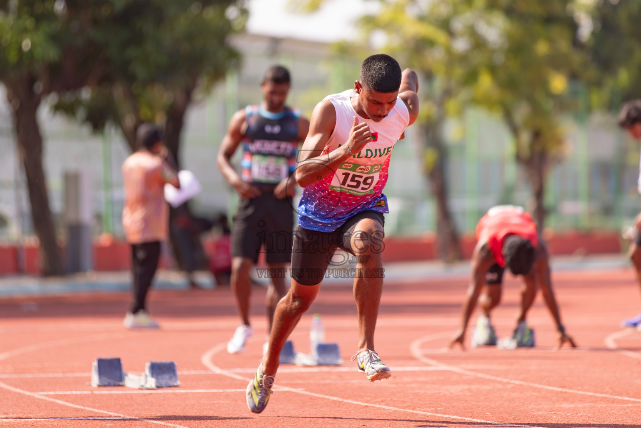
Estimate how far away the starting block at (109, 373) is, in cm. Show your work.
Edge pixels: (91, 372), (123, 372)
Actual size ≈ 21.7 cm
Size in the image = 123 - 91 = 32 px
Focal length ≈ 1830 px
Depth = focal length × actual size / size in the image = 1830 × 21.7 / 32 = 1241.0 cm
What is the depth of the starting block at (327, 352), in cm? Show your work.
Edge pixels: (316, 359), (342, 360)
Actual size ≈ 20.4 cm
Size in the image = √((342 - 316)² + (360 - 359)²) = 26 px
Depth = focal length × actual size / size in the image = 1830 × 20.4 / 26 = 1435.8 cm
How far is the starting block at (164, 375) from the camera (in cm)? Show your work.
Edge pixels: (145, 371), (177, 372)
Actual size ≈ 21.7 cm
Size in the image = √((177 - 145)² + (372 - 371)²) = 32 px
Depth = focal length × actual size / size in the image = 1830 × 21.7 / 32 = 1241.0 cm
